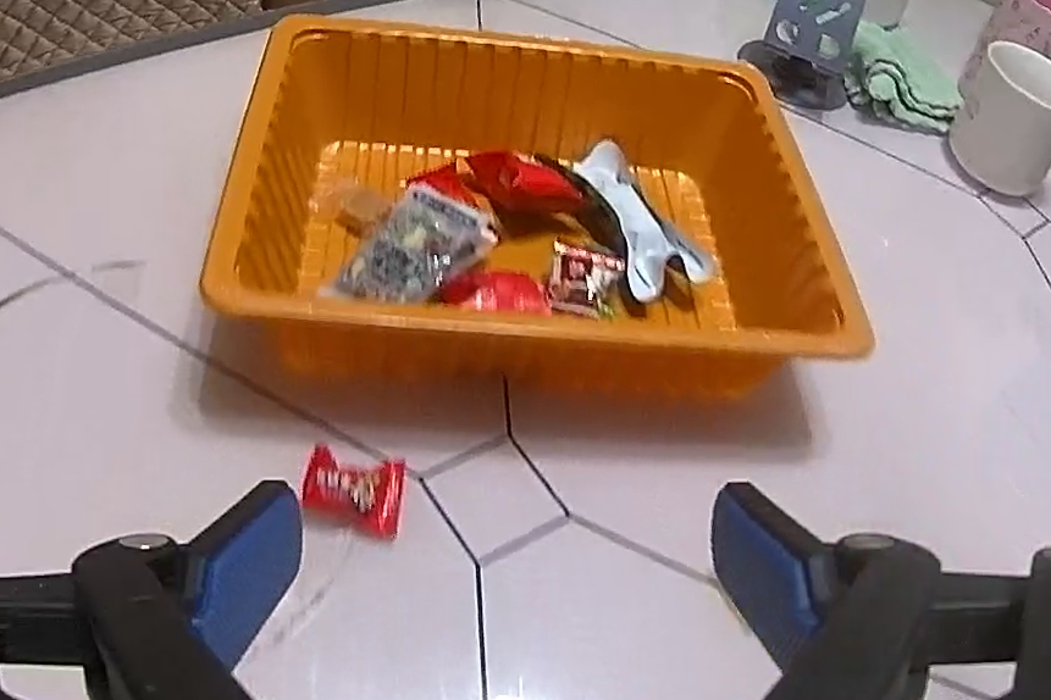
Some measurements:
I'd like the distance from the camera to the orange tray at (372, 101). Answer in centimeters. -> 49.4 cm.
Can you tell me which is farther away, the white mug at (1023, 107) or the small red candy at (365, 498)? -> The white mug.
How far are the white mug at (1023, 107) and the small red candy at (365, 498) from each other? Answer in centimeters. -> 48.3 cm.
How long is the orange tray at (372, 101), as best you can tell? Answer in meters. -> 0.276 m.
